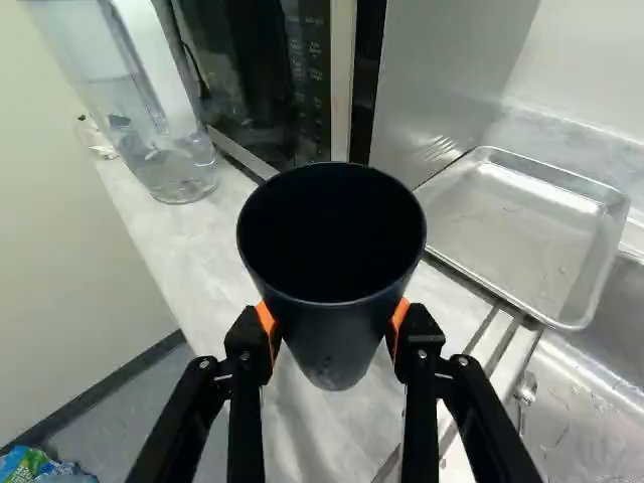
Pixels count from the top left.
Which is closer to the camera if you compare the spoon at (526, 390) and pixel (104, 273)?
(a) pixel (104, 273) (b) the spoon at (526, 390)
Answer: (b) the spoon at (526, 390)
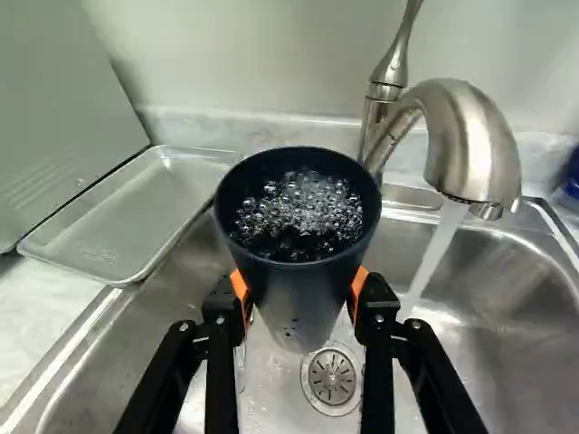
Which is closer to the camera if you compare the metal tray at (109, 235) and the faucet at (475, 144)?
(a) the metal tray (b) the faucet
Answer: (b) the faucet
